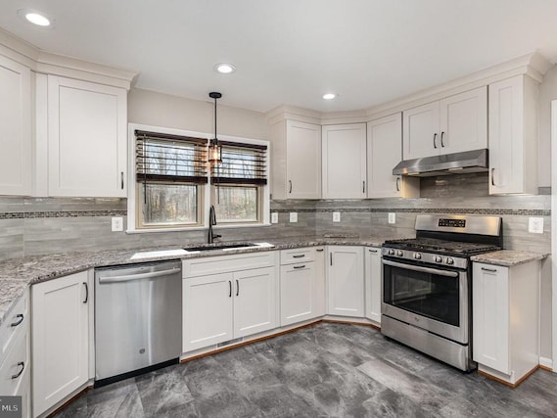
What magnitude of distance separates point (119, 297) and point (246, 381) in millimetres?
1140

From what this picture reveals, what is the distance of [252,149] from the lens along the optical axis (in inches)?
144

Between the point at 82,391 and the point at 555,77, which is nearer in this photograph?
the point at 82,391

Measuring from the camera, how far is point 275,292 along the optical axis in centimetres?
315

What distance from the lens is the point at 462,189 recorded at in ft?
10.4

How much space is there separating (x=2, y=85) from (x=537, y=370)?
14.6ft

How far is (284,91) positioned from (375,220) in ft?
6.47

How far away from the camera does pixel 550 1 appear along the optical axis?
71.3 inches

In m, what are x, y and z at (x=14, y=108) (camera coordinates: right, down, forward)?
(-1.78, -0.68, 2.03)

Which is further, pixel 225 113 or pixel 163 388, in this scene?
pixel 225 113

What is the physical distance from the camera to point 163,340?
248 cm

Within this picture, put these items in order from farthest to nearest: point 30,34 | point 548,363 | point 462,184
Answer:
point 462,184 → point 548,363 → point 30,34

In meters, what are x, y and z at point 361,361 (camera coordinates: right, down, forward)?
(0.70, 1.29, 2.67)

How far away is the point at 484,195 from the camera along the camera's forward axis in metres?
3.00

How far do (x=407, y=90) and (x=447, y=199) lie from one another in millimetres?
1179

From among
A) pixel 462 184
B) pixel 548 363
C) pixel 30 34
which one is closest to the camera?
pixel 30 34

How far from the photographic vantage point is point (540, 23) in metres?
2.02

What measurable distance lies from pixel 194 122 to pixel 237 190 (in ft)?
2.92

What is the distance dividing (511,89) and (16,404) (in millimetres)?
3677

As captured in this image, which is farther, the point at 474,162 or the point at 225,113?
the point at 225,113

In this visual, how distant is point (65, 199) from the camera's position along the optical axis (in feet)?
8.41

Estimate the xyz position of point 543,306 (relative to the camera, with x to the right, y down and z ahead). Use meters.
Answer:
(2.16, 0.80, 2.62)

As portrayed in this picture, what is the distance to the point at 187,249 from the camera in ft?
9.62
